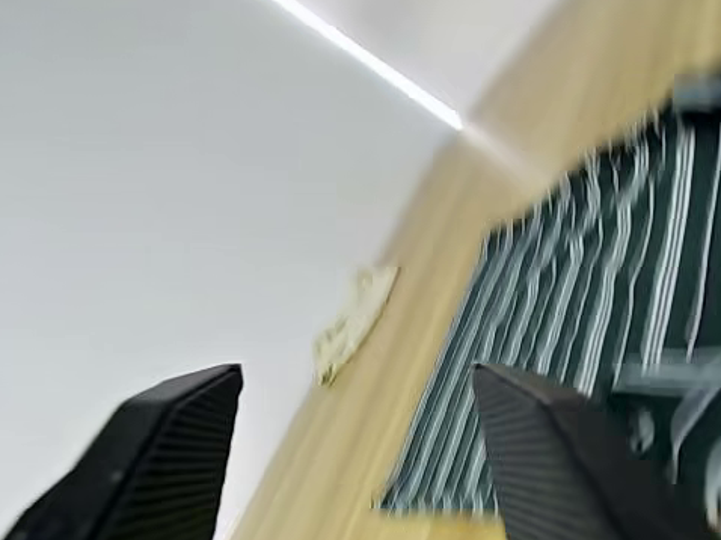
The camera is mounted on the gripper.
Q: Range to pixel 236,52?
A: 88.2 cm
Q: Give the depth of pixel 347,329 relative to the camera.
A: 70.9 cm
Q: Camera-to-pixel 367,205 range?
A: 88.9 cm
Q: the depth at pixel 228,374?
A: 9.1 cm
